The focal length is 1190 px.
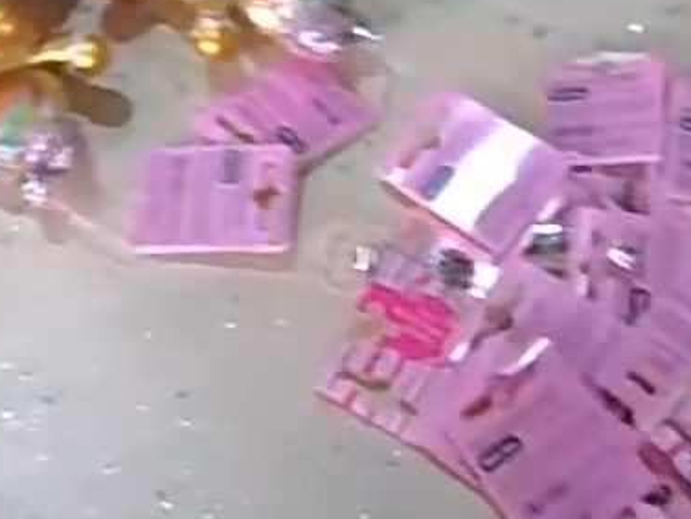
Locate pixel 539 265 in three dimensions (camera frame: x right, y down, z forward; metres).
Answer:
(0.070, 0.002, 0.445)

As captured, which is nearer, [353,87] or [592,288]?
[592,288]

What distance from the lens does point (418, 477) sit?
1.346 feet

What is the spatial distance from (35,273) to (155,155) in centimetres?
6.6

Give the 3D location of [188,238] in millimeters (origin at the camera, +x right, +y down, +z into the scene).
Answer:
(-60, -8, 453)

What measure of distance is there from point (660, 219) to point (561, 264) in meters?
0.038

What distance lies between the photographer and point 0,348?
43.6 centimetres

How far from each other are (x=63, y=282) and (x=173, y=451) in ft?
0.268

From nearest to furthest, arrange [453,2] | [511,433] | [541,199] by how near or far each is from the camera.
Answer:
[511,433] → [541,199] → [453,2]

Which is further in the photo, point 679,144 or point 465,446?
point 679,144

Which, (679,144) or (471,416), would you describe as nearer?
(471,416)

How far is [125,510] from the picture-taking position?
403 millimetres

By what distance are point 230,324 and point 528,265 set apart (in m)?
0.111

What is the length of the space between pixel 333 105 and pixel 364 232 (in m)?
0.061

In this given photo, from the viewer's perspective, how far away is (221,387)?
425mm

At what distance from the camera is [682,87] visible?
0.487m

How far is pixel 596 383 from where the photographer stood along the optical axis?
0.414 meters

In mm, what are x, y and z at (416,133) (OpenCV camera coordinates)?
(27, -49, 467)

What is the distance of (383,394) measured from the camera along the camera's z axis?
424 millimetres

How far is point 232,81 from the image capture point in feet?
1.622

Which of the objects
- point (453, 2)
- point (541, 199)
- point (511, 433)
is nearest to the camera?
point (511, 433)

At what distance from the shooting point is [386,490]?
0.409m

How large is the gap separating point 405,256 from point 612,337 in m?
0.079
